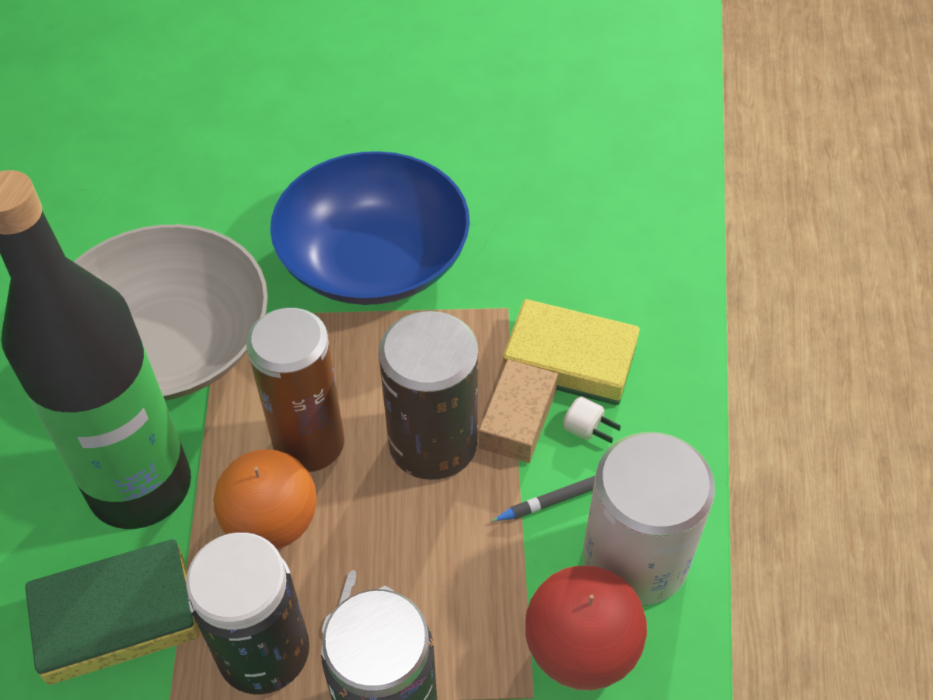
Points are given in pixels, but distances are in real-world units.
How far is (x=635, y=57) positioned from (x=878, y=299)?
1.085 metres

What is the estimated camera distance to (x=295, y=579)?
78.2 centimetres

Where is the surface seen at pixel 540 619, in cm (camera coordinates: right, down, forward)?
(4.6, 16.7, 70.3)

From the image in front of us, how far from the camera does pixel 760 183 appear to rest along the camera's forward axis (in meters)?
2.192

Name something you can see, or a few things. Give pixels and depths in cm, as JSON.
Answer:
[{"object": "pen", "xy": [547, 499], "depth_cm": 80.8}]

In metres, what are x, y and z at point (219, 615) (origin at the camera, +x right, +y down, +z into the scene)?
(-0.140, 0.150, 0.641)

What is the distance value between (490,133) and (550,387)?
0.310 metres

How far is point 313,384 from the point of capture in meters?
0.748

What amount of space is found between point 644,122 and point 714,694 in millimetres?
543

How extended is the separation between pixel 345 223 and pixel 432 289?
0.102 m

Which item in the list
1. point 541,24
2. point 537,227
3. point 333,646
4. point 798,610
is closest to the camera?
point 333,646

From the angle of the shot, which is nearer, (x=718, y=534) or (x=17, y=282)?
(x=17, y=282)

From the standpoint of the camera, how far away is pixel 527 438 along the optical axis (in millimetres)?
819

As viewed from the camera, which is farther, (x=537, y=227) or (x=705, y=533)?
(x=537, y=227)

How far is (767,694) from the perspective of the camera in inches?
62.71

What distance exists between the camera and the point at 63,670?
2.382 ft

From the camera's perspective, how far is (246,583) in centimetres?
65.3

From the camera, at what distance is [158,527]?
80.8cm
